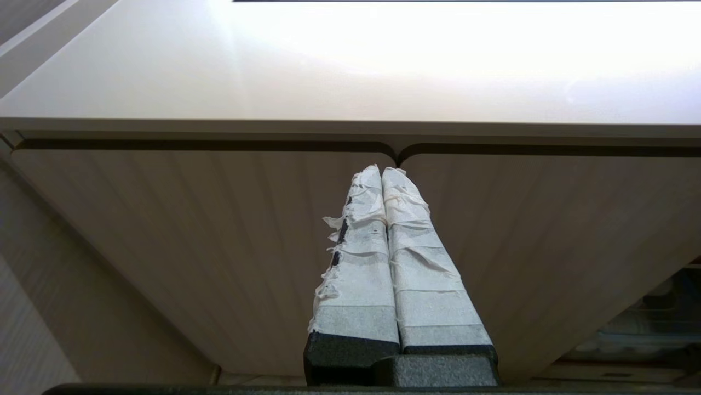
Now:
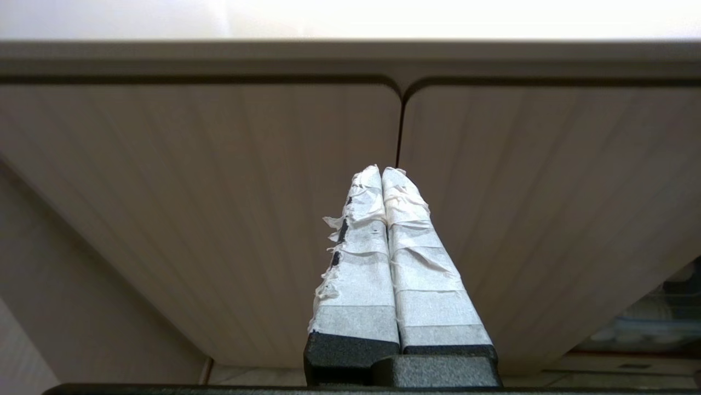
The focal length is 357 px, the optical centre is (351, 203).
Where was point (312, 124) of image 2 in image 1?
[319, 178]
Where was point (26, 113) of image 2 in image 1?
[73, 167]
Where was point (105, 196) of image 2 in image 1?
[134, 230]
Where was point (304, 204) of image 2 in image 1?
[310, 239]
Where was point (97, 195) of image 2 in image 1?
[127, 229]
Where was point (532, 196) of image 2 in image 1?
[511, 235]
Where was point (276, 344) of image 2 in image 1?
[280, 354]
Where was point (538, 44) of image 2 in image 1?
[509, 122]
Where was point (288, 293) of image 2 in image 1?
[294, 311]
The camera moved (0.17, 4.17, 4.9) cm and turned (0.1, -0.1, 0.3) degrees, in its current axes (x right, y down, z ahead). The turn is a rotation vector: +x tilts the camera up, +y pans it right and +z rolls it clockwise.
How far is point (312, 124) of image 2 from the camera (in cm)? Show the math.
Same point in image 1: (319, 178)
Lens distortion: small
Corrected for the turn = (319, 178) rotated by (-0.1, 0.1, -0.3) degrees = (320, 179)
Parallax in y = 179 - 124 = 55 px
Pixels from centre = 179 - 203 = -24 px
Depth = (focal length · move down - pixels from centre · move ahead) / parallax = (357 · 4.17 - (-24) · 4.9) / 55 = (1488.69 - (-117.6)) / 55 = 1606.29 / 55 = 29.2 cm
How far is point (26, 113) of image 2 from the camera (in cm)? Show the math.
Same point in image 1: (73, 167)
Lens distortion: small
Corrected for the turn = (73, 167) rotated by (-0.1, 0.1, -0.3) degrees = (74, 169)
Parallax in y = 169 - 113 = 56 px
Pixels from centre = 169 - 203 = -34 px
Depth = (focal length · move down - pixels from centre · move ahead) / parallax = (357 · 4.17 - (-34) · 4.9) / 56 = (1488.69 - (-166.6)) / 56 = 1655.29 / 56 = 29.6 cm
